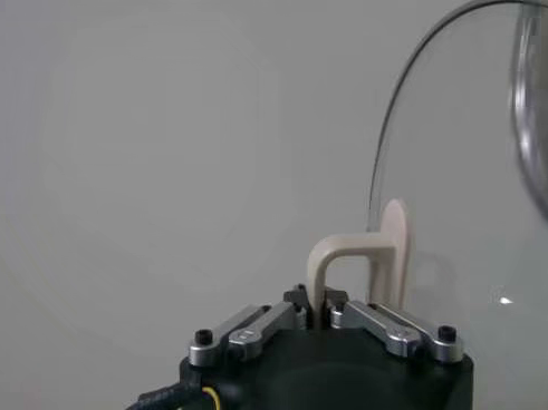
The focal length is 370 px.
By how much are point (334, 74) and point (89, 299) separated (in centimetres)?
56.8

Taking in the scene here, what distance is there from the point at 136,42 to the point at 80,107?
0.143 meters

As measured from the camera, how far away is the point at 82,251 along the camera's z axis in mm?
655

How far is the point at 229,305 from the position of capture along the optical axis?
62.2cm

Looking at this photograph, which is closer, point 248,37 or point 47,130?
point 248,37

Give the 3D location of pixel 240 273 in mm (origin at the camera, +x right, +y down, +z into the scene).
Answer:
(-54, 112, 602)

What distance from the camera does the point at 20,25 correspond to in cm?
58.7

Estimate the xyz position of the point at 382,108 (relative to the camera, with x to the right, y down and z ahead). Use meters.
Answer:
(0.148, -0.131, 0.493)

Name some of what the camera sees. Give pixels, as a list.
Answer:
- glass (470, 211)

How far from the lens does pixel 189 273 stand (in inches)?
24.53

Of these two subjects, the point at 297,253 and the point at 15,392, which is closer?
the point at 297,253

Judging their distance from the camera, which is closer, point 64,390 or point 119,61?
point 119,61

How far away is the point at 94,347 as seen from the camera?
69.7cm

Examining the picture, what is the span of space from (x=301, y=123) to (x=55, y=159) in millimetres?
419

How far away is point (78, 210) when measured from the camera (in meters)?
0.643

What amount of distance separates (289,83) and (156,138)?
226 millimetres

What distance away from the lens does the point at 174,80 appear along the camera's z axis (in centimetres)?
55.3

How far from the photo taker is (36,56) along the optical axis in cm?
59.3
